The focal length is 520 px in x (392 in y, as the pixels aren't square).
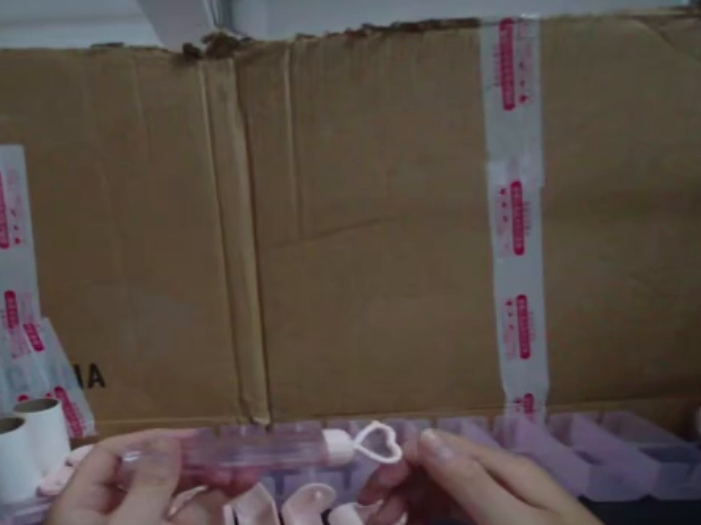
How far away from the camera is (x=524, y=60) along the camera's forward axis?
0.472 meters

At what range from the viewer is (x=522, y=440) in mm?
524

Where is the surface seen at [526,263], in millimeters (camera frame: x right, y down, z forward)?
(156, 7, 512)

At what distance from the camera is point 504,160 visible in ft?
1.601

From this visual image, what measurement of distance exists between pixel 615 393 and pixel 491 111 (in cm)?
37.6

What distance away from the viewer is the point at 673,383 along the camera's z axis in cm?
56.1

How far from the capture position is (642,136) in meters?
0.512

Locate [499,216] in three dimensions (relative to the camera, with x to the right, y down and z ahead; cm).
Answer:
(12.5, -4.8, 49.7)

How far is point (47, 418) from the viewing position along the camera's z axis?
0.399 metres

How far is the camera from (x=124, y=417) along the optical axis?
0.450m

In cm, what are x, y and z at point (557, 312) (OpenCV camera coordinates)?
(19.0, 6.8, 52.5)

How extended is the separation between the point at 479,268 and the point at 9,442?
0.461 metres

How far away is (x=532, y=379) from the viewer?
52.9 centimetres

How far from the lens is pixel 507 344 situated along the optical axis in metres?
0.519
